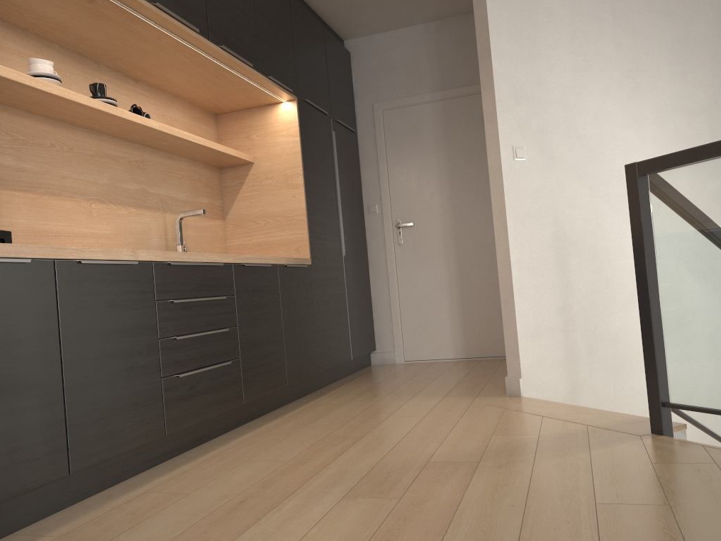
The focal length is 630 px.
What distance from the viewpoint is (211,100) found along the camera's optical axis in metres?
3.91

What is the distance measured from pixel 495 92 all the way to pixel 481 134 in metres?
1.63

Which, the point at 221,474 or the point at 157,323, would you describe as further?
the point at 157,323

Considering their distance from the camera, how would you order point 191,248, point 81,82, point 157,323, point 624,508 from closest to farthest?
1. point 624,508
2. point 157,323
3. point 81,82
4. point 191,248

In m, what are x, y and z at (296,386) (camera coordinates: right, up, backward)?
(-0.38, -0.70, -3.77)

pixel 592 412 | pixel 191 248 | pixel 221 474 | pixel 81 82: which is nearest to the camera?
pixel 221 474

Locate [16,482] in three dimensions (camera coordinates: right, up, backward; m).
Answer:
(-0.99, -0.61, -1.81)

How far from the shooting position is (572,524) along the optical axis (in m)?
1.55

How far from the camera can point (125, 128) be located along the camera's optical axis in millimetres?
3103

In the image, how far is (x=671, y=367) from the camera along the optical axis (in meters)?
2.26

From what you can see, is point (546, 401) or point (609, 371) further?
point (609, 371)

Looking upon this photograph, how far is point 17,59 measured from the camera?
8.84 feet

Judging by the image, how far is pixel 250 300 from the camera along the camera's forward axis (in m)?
3.22

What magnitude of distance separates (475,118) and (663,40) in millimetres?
1424

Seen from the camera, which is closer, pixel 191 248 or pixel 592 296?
pixel 592 296

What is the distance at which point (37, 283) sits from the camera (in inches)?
76.8

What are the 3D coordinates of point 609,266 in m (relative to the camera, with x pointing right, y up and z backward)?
(1.41, 0.02, -3.57)

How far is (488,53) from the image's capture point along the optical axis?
3311mm

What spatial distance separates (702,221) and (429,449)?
49.1 inches

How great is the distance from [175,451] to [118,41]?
189 cm

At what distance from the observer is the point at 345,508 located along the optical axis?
181 centimetres

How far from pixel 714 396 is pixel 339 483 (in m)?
1.29

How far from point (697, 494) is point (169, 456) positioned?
1903 mm
